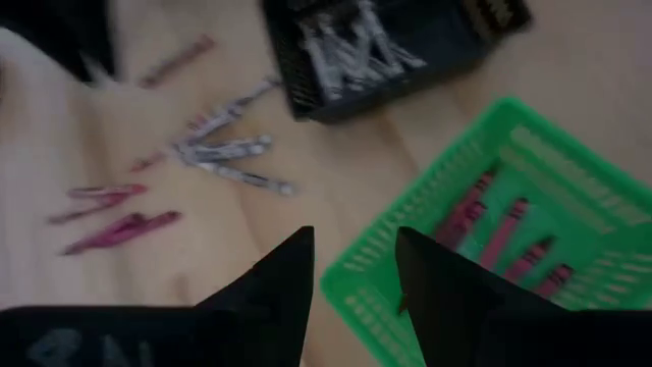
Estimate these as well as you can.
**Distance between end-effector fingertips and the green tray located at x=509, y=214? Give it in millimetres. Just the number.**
148

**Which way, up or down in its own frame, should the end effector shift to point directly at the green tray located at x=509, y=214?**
down

